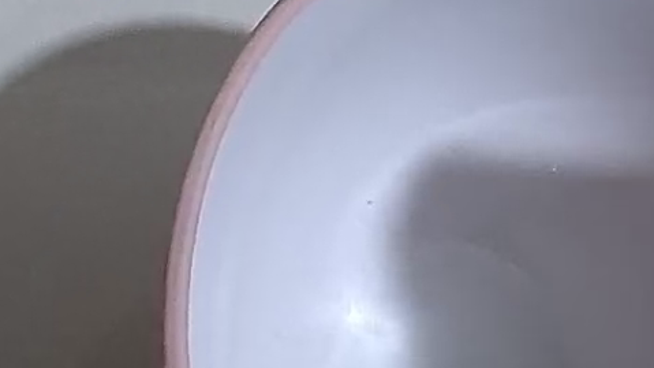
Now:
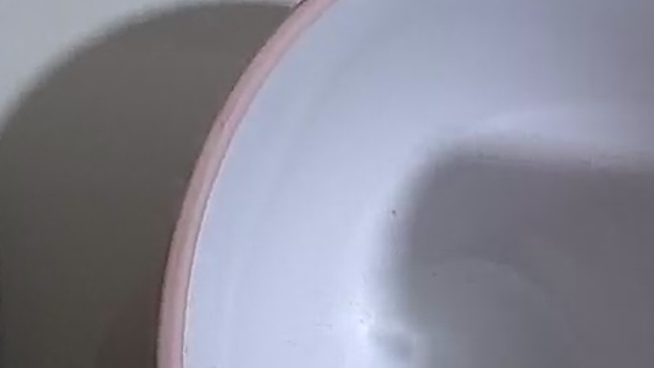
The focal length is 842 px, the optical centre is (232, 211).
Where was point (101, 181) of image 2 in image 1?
out of view
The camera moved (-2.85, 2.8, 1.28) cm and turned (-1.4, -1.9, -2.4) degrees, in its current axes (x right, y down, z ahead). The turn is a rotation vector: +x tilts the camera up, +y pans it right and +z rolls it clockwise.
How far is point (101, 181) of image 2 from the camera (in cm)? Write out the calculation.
In image 1: out of view, so can't triangulate
Estimated depth ≈ 18.9 cm
